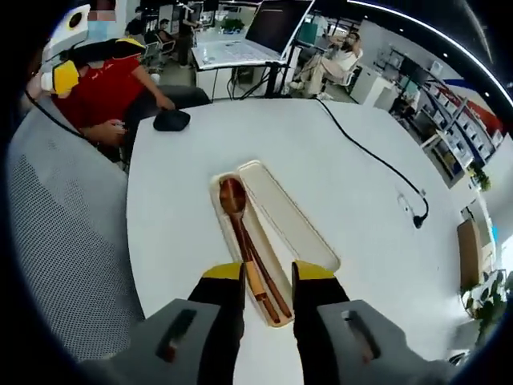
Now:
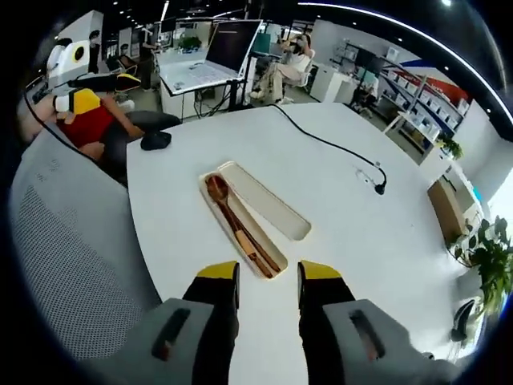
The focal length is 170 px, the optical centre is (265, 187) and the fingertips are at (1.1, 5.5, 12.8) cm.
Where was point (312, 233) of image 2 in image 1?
[339, 271]
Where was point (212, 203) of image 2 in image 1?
[223, 214]
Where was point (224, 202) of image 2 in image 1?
[237, 217]
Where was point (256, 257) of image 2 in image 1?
[265, 298]
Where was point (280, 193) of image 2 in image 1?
[310, 212]
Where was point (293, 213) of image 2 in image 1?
[320, 240]
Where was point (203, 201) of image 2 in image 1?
[212, 209]
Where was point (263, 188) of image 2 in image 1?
[290, 202]
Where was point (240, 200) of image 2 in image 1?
[257, 214]
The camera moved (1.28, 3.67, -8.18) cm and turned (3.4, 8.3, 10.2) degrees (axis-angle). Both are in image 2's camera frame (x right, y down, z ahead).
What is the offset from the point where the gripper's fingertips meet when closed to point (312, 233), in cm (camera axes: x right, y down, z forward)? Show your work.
Same point in image 1: (339, 271)
Lens distortion: too large to triangulate
Depth ≈ 31.7 cm
Right of the camera ≈ 9.3 cm
Down from the camera ≈ 9.3 cm
From the fingertips = (right, down, depth) - fingertips = (9.3, 9.3, 31.7) - (1.1, 5.5, 12.8) = (8.2, 3.8, 18.9) cm
Between the fingers? no
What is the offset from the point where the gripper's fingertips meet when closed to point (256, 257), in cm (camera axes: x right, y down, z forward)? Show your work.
Same point in image 1: (265, 298)
Lens distortion: too large to triangulate
Depth ≈ 26.1 cm
Right of the camera ≈ -1.5 cm
Down from the camera ≈ 11.6 cm
From the fingertips = (right, down, depth) - fingertips = (-1.5, 11.6, 26.1) - (1.1, 5.5, 12.8) = (-2.6, 6.1, 13.3) cm
Between the fingers? no
